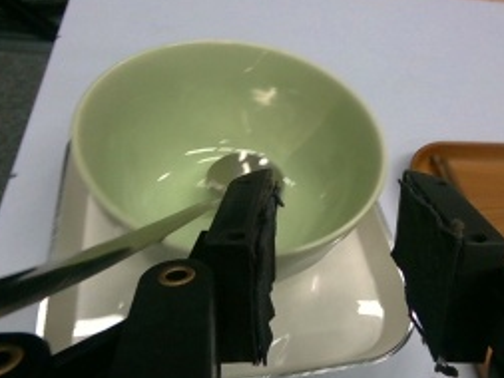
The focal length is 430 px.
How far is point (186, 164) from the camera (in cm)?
21.9
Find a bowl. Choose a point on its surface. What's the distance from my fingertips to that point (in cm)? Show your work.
Where the fingertips would meet: pixel (333, 222), depth ~ 11.4 cm
Bowl: pixel (198, 100), depth ~ 21.2 cm
Forward = object depth - fingertip depth = 21.2 - 11.4 = 9.8 cm
Right of the fingertips ~ -5.8 cm
Down from the fingertips ~ -5.3 cm
Distance = sqrt(forward**2 + right**2 + down**2) = sqrt(9.8**2 + (-5.8)**2 + (-5.3)**2) = 12.6 cm
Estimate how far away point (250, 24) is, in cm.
34.0
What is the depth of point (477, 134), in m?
0.31
